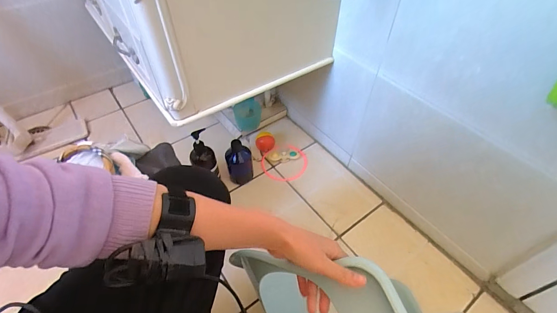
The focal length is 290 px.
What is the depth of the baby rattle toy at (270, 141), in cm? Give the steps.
Edge pixels: (255, 140), (306, 169)
True size ≈ 20.0 cm
Size in the image = √((306 - 255)² + (169 - 140)²) = 59 px
Depth = focal length × true size / size in the image = 290 × 20.0 / 59 = 98.3 cm
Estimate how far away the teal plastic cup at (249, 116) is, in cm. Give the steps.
Edge pixels: (249, 98), (248, 132)
True size ≈ 12.2 cm
Size in the image = √((249 - 248)² + (132 - 98)²) = 34 px
Depth = focal length × true size / size in the image = 290 × 12.2 / 34 = 104.1 cm
